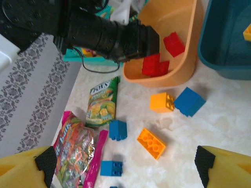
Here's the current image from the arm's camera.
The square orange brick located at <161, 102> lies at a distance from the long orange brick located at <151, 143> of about 9 centimeters.
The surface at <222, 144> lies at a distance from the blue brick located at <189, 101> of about 8 centimeters.
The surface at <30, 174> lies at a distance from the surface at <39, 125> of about 70 centimeters.
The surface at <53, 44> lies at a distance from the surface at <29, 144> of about 46 centimeters.
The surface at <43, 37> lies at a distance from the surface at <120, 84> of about 47 centimeters.
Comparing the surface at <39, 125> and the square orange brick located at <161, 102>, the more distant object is the surface at <39, 125>.
